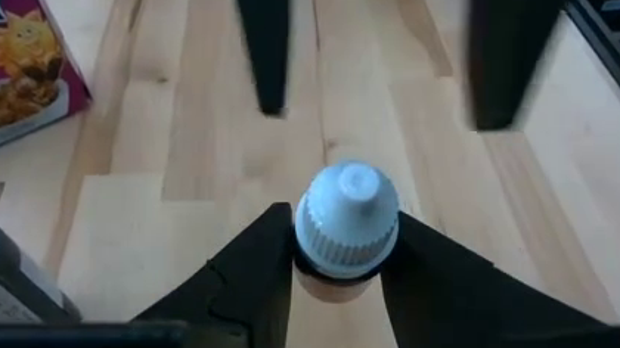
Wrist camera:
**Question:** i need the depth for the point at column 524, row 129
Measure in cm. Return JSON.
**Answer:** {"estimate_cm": 27.5}

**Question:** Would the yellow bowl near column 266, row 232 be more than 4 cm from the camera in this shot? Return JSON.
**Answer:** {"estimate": null}

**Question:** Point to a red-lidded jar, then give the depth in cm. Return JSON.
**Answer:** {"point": null, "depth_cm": null}

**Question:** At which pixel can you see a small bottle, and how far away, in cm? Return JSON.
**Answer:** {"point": [349, 211], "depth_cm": 7.9}

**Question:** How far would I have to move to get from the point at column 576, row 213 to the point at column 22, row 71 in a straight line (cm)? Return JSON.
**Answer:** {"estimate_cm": 29.5}

